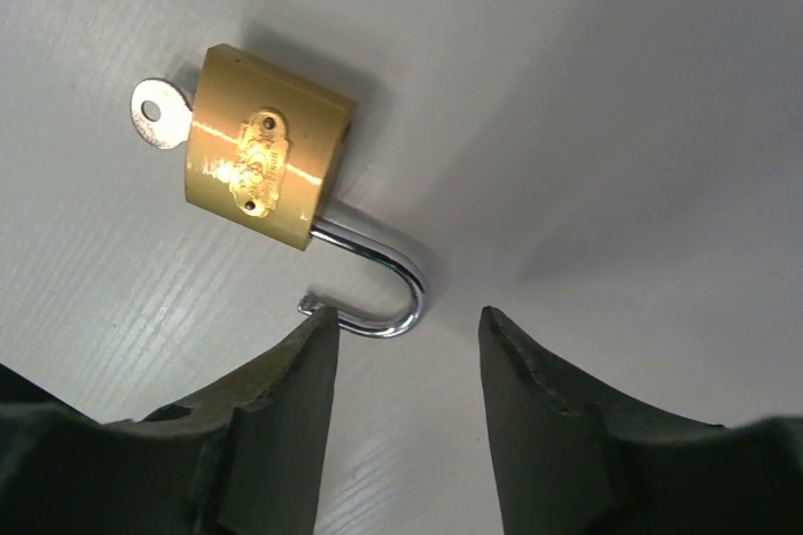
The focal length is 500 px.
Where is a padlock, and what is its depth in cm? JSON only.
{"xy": [263, 128], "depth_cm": 13.0}
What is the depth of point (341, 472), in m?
0.218
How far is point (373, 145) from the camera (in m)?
0.147
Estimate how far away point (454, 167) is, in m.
0.146
